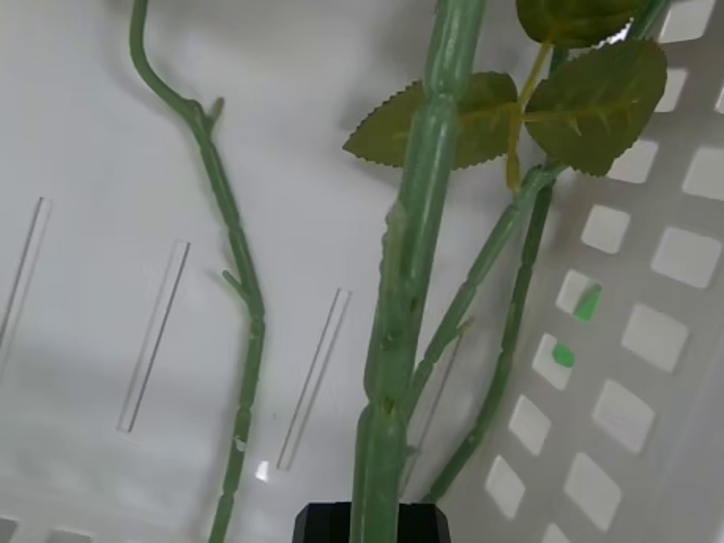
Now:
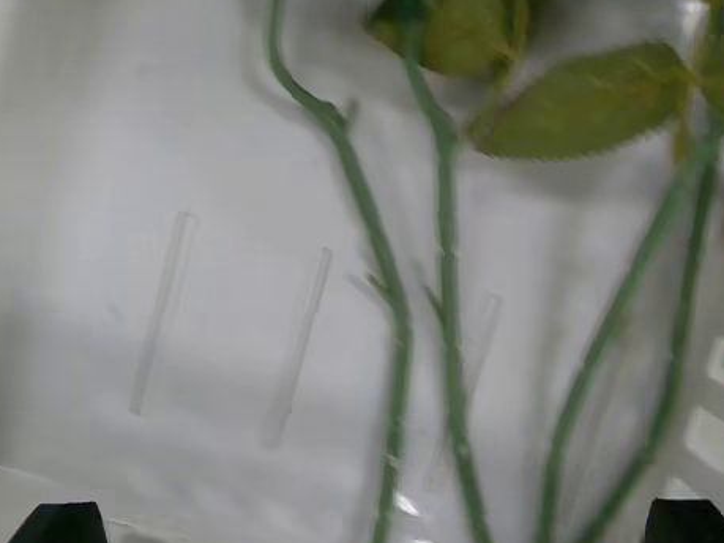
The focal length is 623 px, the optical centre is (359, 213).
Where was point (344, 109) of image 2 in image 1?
[210, 108]
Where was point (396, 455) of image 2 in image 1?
[243, 439]
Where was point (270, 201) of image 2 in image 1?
[130, 194]
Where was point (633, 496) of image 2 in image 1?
[460, 472]
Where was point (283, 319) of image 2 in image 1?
[140, 309]
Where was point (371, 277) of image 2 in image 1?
[227, 273]
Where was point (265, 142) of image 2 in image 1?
[127, 135]
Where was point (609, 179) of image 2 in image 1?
[458, 189]
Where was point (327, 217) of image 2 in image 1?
[188, 212]
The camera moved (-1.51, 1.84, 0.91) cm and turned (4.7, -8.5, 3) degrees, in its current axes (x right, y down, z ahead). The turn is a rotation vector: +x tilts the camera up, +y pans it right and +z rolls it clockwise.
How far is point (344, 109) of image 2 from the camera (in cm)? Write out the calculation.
In image 1: (210, 108)
Lens distortion: small
With the camera's turn undone = (210, 108) rotated by (-4.7, 8.5, -3) degrees = (302, 167)
Shift in y = 167 − 109 = 58 px
Pixels from centre = 167 − 213 = -46 px
Depth = (focal length × move down − pixels from centre × move ahead) ÷ shift = (623 × 1.84 − (-46) × 0.91) ÷ 58 = (1146.32 − (-41.86)) ÷ 58 = 1188.18 ÷ 58 = 20.5 cm
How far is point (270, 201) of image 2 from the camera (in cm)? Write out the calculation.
In image 1: (130, 194)
Lens distortion: small
With the camera's turn undone = (130, 194) rotated by (-4.7, 8.5, -3) degrees = (231, 254)
Shift in y = 254 − 201 = 53 px
Pixels from centre = 254 − 213 = 41 px
Depth = (focal length × move down − pixels from centre × move ahead) ÷ shift = (623 × 1.84 − 41 × 0.91) ÷ 53 = (1146.32 − 37.31) ÷ 53 = 1109.01 ÷ 53 = 20.9 cm
